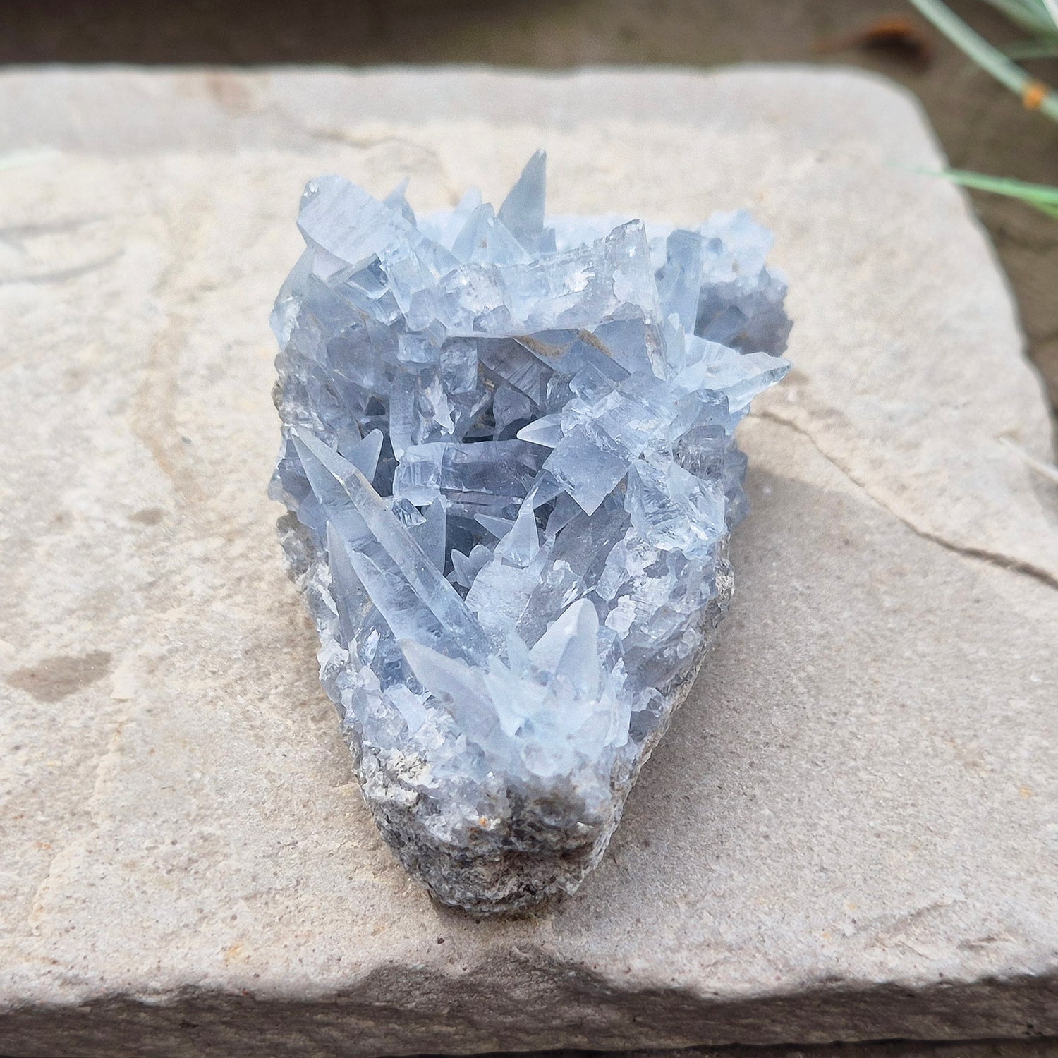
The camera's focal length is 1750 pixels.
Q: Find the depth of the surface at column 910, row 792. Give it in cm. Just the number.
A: 23.4
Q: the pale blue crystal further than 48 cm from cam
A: no
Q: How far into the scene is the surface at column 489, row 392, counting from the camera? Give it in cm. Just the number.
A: 22.4
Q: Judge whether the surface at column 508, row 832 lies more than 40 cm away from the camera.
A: no
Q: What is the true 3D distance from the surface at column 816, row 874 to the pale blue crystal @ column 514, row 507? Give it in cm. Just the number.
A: 6.1
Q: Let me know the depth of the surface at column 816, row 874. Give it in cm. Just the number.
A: 22.5
